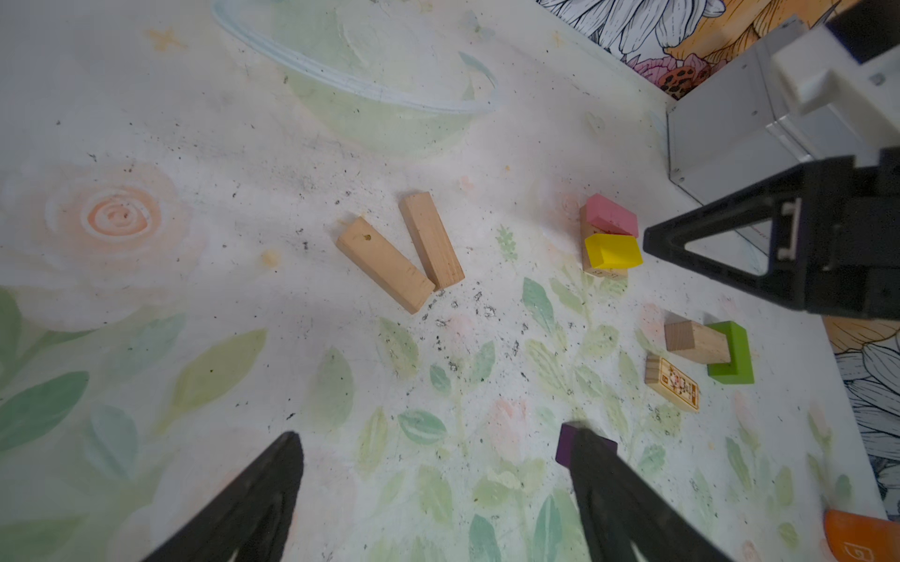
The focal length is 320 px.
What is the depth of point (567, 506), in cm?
24.8
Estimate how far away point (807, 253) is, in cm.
14.5
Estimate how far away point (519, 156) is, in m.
0.35
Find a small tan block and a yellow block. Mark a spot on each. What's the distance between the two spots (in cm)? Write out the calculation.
Small tan block: pixel (695, 342), depth ≈ 32.9 cm
Yellow block: pixel (614, 252), depth ≈ 31.9 cm
Offset in the image plane ≈ 12.5 cm
Depth offset = 32.9 − 31.9 = 1.0 cm
Straight-line distance = √(offset in the image plane² + depth offset²) = √(12.5² + 1.0²) = 12.5 cm
